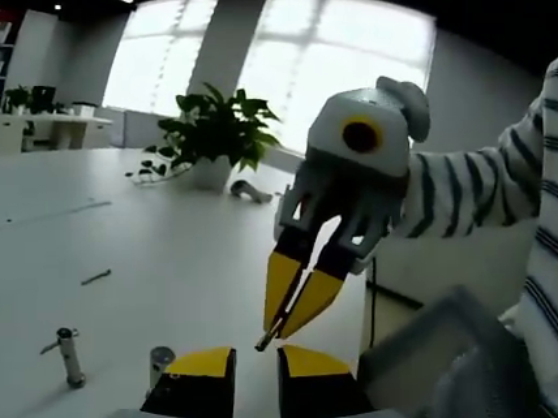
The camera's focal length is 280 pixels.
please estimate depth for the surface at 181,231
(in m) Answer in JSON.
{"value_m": 0.539}
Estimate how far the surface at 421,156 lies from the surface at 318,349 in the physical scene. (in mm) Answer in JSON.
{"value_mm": 268}
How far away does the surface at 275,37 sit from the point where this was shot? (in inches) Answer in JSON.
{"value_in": 99.4}
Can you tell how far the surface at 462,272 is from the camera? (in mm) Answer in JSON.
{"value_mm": 2180}
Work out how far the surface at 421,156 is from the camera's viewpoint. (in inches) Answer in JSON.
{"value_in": 11.1}
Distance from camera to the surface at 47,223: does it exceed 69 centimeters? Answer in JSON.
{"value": false}
